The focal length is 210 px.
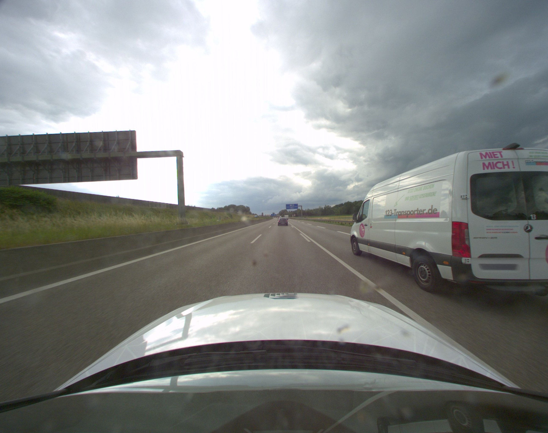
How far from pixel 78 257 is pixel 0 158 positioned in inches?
831

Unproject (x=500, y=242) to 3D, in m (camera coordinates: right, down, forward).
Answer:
(2.93, 0.35, 2.70)

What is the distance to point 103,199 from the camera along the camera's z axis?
145 ft

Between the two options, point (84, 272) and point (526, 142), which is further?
point (84, 272)

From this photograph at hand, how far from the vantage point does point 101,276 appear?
219 inches

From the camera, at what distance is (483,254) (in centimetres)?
292

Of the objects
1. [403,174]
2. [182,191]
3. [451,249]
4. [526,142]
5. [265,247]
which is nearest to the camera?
[526,142]

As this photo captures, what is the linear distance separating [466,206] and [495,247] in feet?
2.47

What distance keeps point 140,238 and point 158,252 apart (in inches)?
37.6

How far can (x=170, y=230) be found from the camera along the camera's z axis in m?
11.6

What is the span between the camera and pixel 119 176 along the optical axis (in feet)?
58.5

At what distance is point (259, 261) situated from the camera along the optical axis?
23.4ft

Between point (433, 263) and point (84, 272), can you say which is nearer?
point (433, 263)

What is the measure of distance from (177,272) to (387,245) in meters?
5.88

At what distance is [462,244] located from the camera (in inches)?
128

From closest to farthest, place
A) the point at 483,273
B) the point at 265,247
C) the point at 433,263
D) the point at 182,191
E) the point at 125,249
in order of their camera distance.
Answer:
1. the point at 483,273
2. the point at 433,263
3. the point at 125,249
4. the point at 265,247
5. the point at 182,191

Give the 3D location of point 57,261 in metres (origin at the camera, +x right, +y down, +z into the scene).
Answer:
(-6.09, 1.26, 5.67)

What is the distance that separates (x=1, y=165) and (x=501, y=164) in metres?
30.7

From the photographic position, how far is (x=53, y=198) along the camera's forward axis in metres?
31.9

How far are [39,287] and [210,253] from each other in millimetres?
4927

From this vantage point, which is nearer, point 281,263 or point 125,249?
point 281,263

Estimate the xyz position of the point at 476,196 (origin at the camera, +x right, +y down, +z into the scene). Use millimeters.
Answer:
(2985, -273, 3081)

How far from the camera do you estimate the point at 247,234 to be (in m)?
18.3
